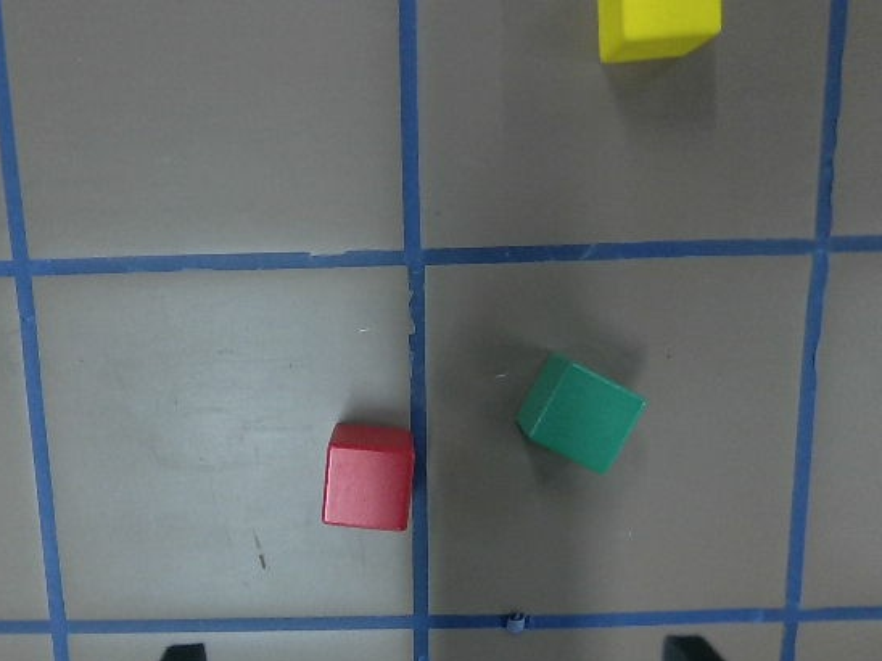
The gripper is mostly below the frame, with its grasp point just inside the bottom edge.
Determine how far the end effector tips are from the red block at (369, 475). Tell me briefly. About 260 millimeters straight-line.
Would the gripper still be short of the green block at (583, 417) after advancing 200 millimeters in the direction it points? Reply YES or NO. YES.
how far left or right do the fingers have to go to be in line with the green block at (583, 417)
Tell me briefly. Looks like 102 millimeters to the right.
